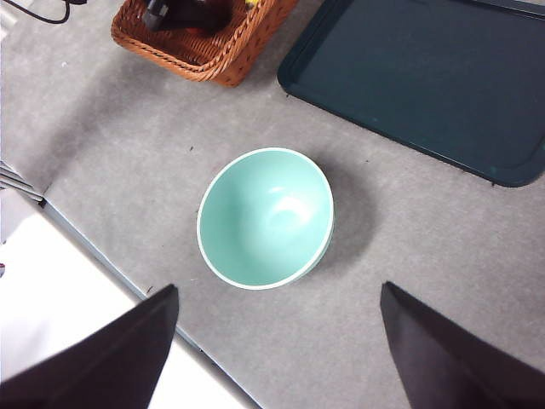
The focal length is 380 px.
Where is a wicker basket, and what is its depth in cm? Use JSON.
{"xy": [222, 59], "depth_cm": 37.4}
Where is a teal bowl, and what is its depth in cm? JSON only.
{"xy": [266, 216], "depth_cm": 36.9}
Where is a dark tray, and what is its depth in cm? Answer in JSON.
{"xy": [441, 76], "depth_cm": 35.1}
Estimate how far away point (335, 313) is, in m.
0.319
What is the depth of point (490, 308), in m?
0.281
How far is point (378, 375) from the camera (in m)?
0.293
